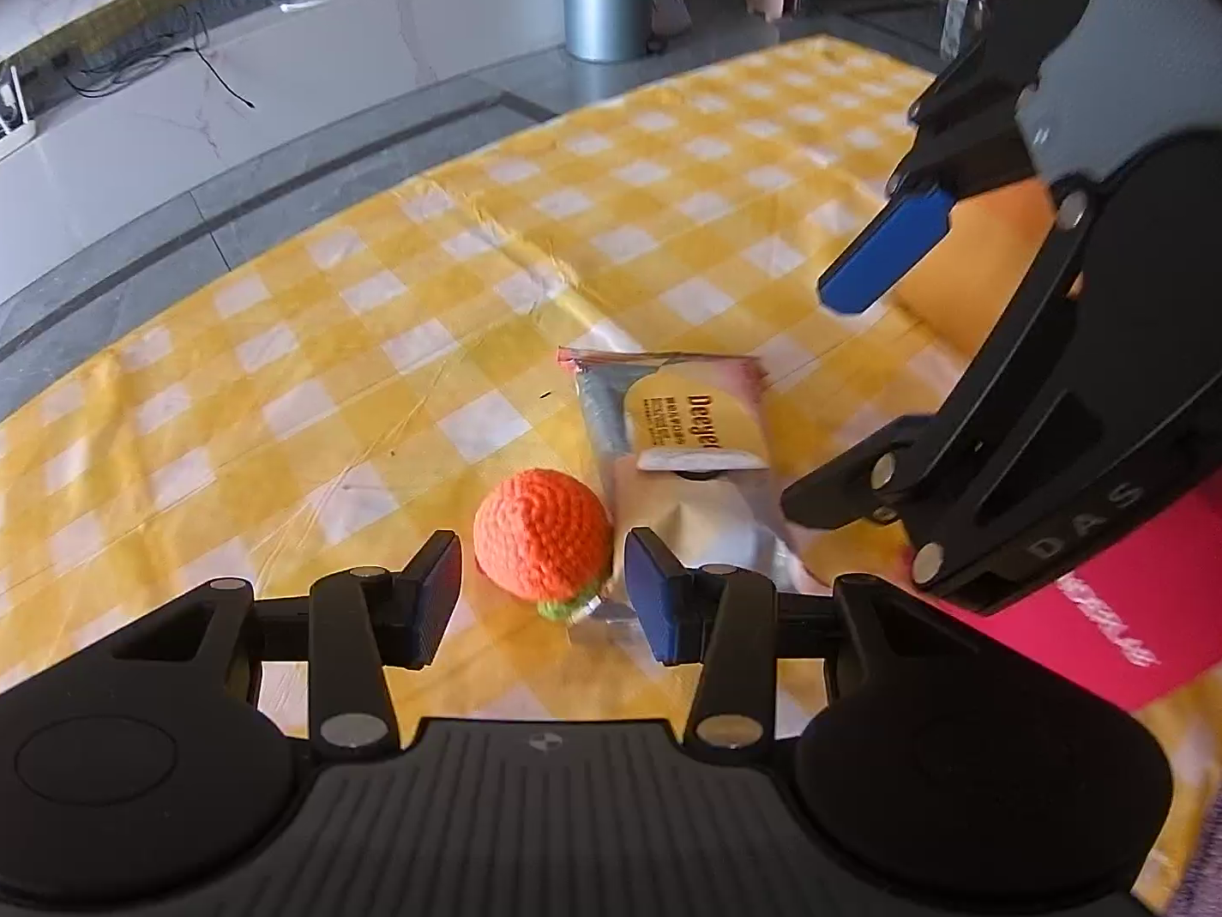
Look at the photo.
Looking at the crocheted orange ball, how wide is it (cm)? 4.4 centimeters
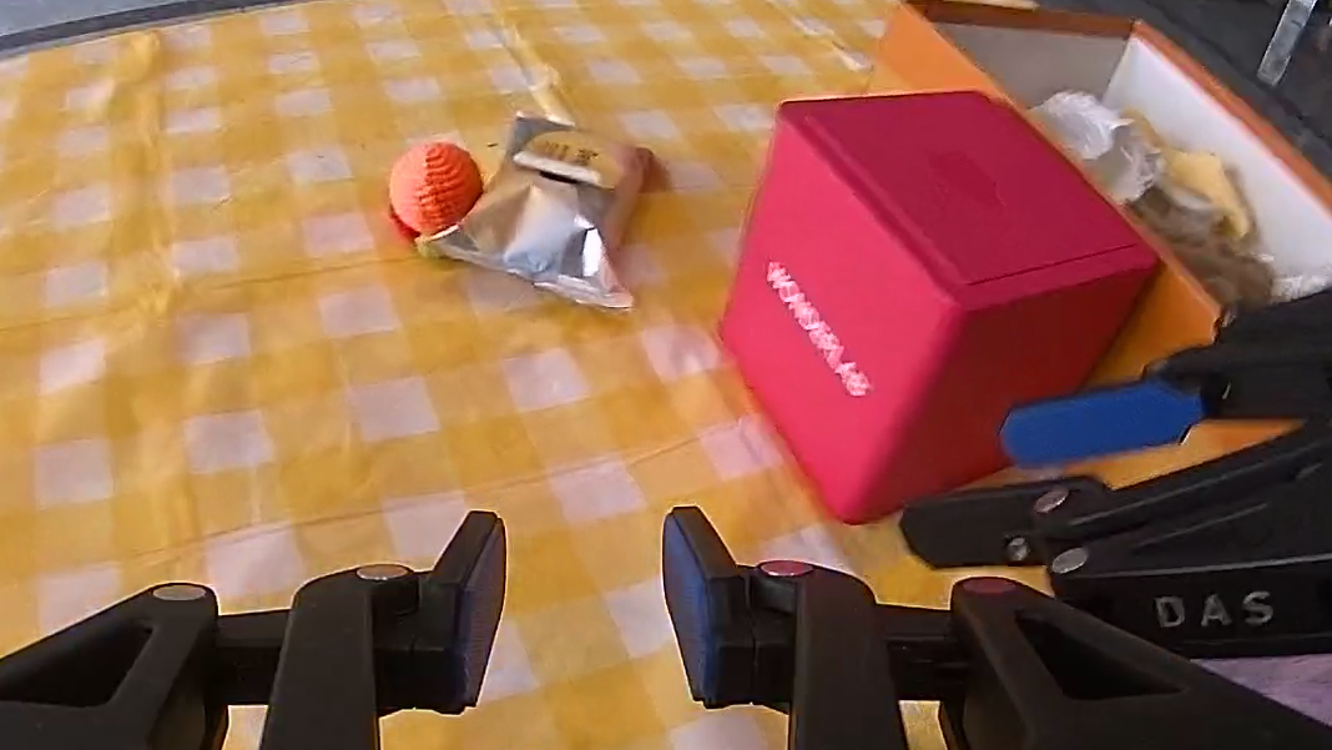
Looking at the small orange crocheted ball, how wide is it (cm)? 4.4 centimeters
